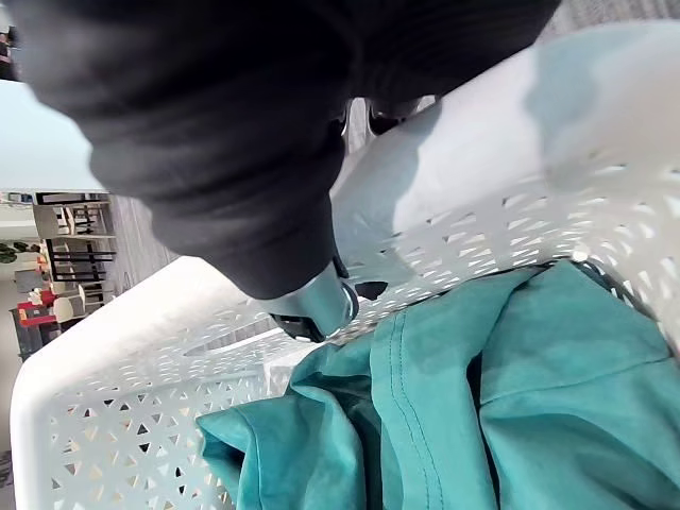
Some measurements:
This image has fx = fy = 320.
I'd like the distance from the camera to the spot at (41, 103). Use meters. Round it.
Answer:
around 0.04 m
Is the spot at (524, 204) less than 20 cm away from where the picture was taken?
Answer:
yep
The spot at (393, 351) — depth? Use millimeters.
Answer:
around 134 mm
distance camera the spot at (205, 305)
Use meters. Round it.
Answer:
around 0.10 m
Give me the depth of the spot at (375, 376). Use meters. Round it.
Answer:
around 0.14 m
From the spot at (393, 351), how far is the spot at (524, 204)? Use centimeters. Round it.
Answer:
around 8 cm
